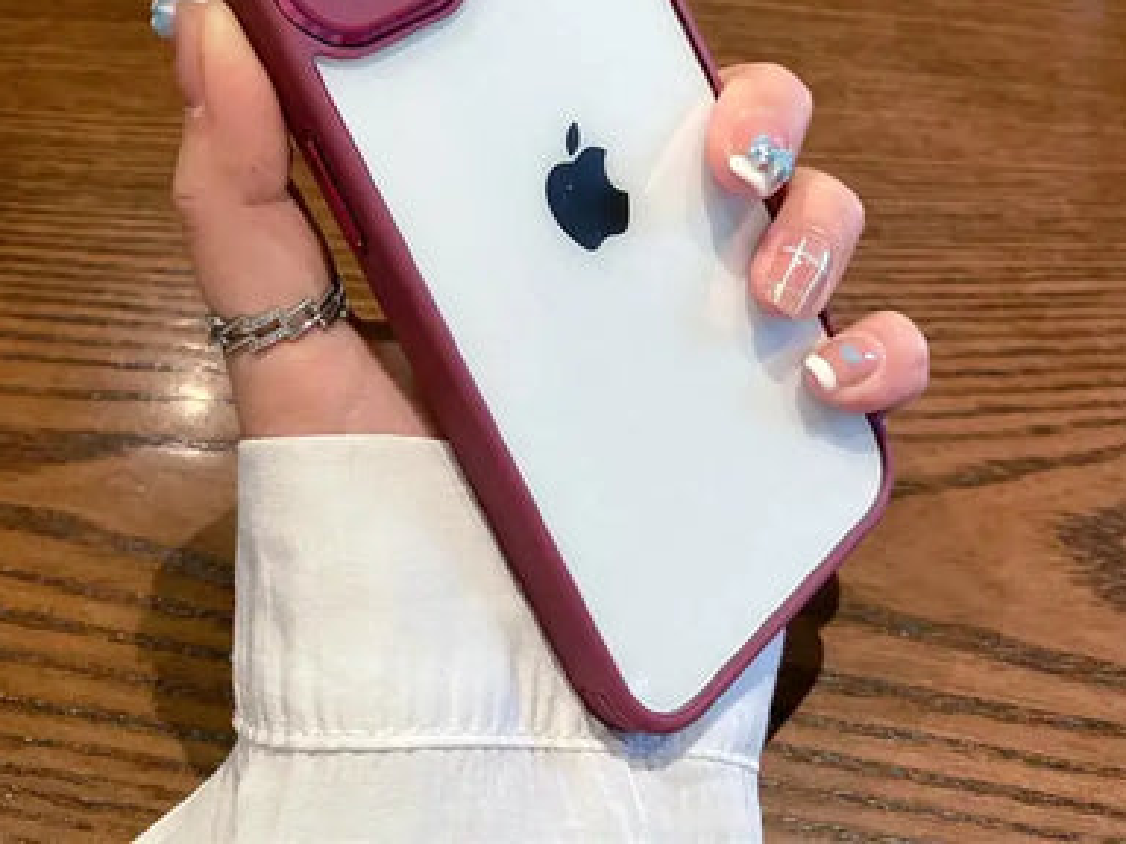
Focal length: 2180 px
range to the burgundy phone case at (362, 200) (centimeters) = 30.1
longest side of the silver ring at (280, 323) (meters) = 0.021
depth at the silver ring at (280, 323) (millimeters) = 320
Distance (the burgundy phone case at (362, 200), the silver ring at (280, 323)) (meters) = 0.030
